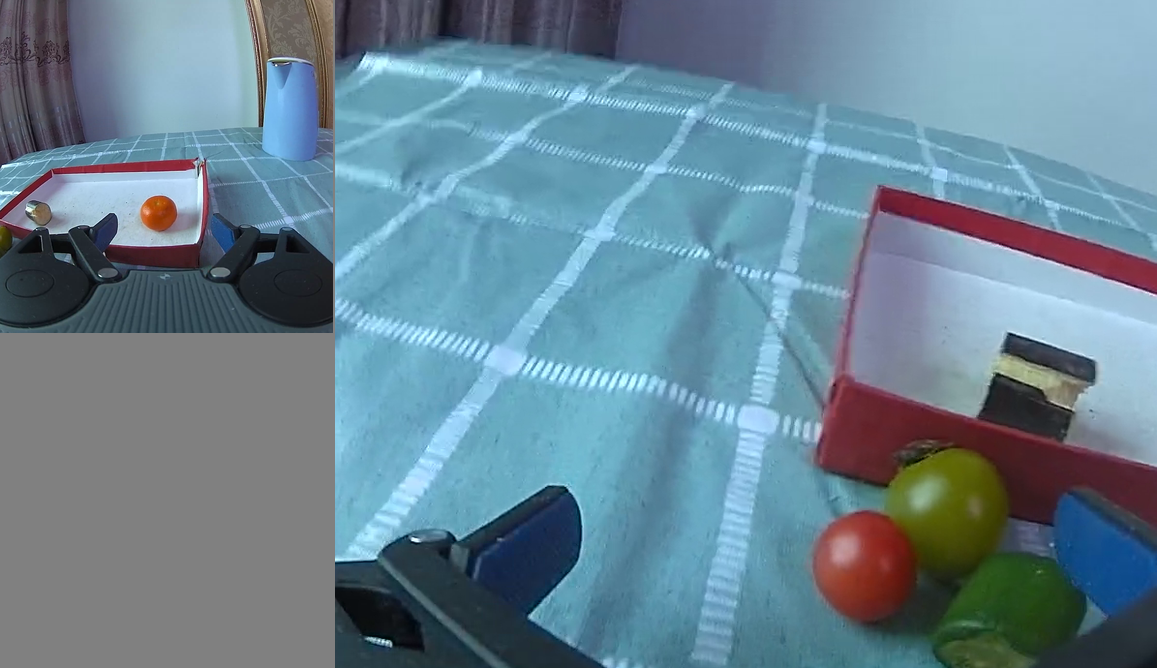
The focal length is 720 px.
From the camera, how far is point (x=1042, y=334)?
Maybe 31.9 cm.
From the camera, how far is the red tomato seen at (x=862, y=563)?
Maybe 16.5 cm.
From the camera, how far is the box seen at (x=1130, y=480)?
Maybe 19.5 cm.
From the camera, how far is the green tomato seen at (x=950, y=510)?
Maybe 17.8 cm.
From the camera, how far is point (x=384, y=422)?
Maybe 19.7 cm.
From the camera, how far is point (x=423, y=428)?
Maybe 20.0 cm.
